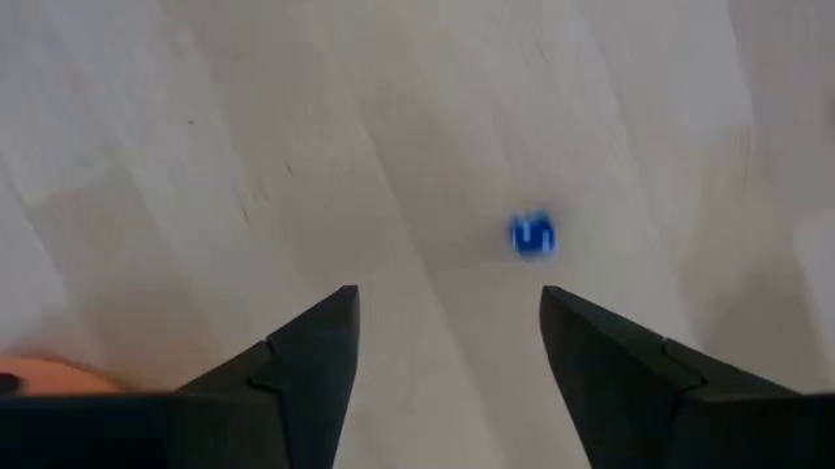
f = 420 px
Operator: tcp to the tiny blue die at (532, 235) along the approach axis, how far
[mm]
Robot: 57 millimetres.
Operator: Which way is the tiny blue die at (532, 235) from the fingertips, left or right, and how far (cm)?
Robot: Right 3.5 centimetres.
